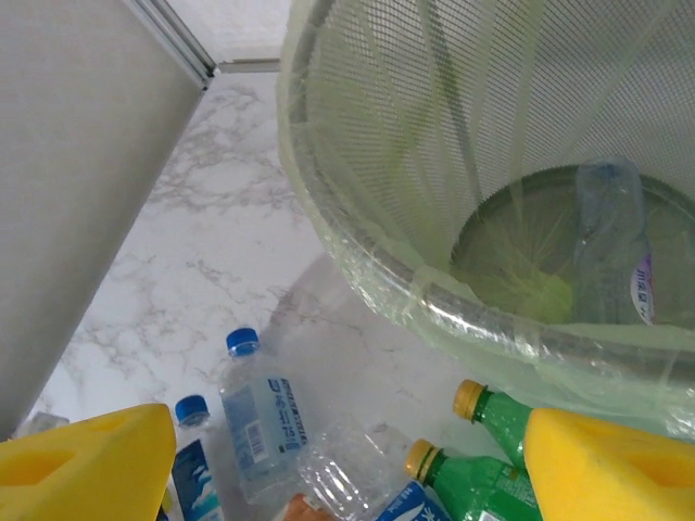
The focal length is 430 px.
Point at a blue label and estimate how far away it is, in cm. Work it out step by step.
Pixel: (197, 493)
Edges: (176, 489), (211, 479)
Size in pixels = sqrt((211 - 176)^2 + (489 - 479)^2) = 36 px
Physical size ≈ 3.3 cm
Depth = focal length * physical size / size in pixels = 430 * 3.3 / 36 = 39.4 cm
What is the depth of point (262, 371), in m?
0.428
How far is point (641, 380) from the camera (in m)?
0.097
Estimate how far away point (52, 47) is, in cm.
57.4
